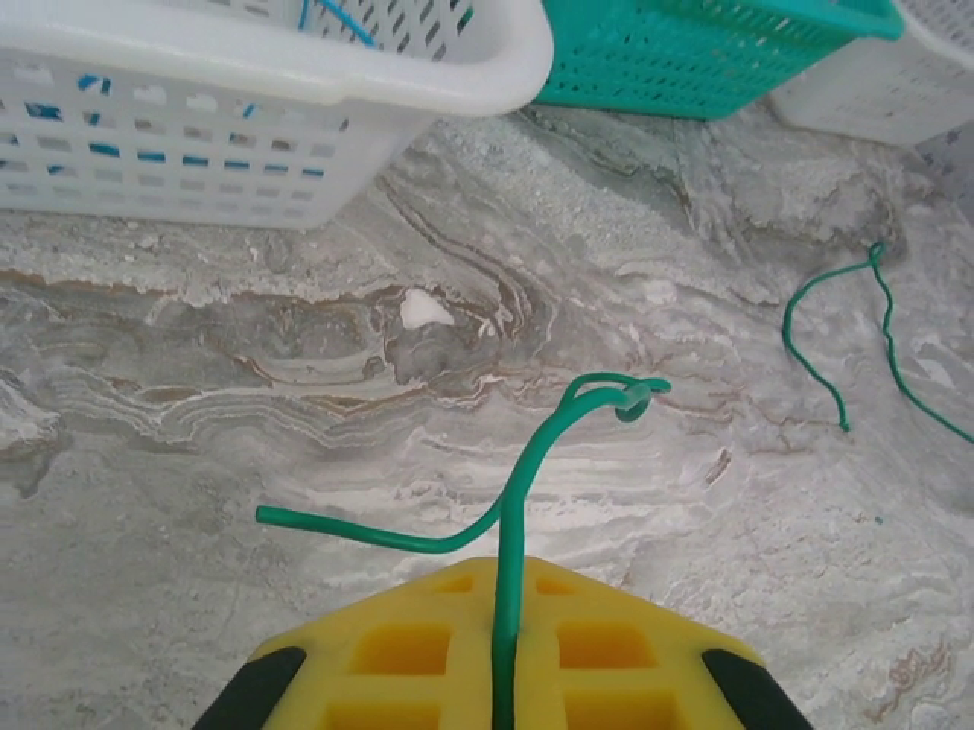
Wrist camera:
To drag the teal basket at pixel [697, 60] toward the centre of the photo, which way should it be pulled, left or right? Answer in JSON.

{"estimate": "left"}

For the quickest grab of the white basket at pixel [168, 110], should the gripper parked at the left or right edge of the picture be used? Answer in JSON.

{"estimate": "left"}

